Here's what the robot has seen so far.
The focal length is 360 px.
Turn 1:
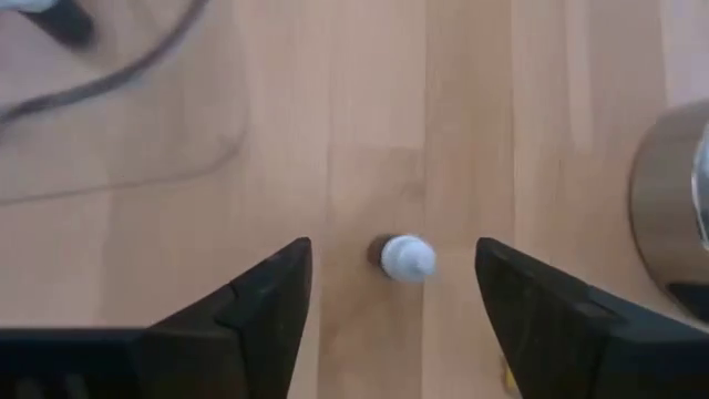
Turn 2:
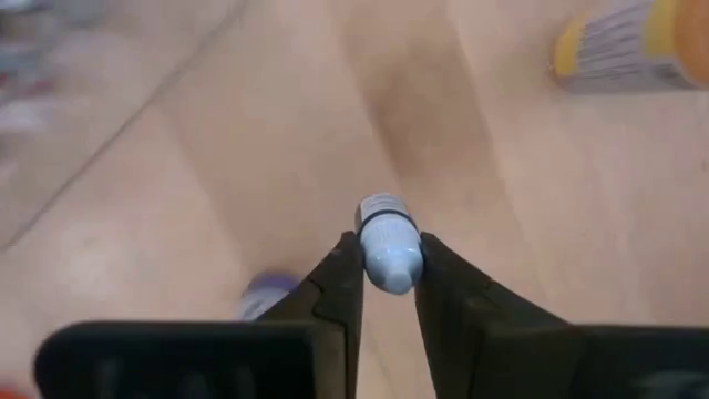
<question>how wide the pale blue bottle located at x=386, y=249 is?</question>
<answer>1.6 cm or so.</answer>
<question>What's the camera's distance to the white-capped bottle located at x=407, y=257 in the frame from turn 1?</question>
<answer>The depth is 14.8 cm.</answer>
